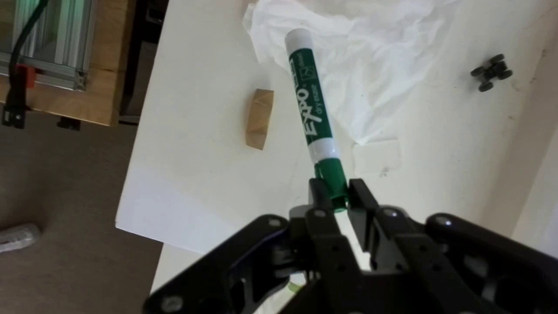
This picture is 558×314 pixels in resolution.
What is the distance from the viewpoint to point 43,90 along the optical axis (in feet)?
1.884

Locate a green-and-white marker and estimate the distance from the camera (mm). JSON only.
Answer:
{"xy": [313, 100], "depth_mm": 192}

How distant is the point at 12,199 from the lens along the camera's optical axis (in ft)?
4.908

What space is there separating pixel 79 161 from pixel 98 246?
421mm

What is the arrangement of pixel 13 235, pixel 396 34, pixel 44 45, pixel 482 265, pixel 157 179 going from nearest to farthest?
pixel 482 265
pixel 396 34
pixel 157 179
pixel 44 45
pixel 13 235

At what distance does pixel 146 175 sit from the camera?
0.364m

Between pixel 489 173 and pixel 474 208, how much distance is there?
0.137 ft

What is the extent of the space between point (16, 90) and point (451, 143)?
660 mm

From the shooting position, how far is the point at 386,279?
94mm

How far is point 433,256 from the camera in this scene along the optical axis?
9.4 cm

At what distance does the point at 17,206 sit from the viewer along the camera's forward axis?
1503 mm

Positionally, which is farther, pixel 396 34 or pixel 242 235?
pixel 396 34

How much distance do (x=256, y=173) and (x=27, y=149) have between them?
1.572 metres

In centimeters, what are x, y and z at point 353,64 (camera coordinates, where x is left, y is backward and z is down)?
(-7.5, -33.3, -9.8)

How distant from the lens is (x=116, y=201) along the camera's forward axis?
4.947ft

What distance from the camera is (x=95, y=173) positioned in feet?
4.852

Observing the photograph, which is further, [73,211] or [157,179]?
[73,211]

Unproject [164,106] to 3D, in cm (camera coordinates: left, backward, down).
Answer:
(12.9, -35.4, -5.8)
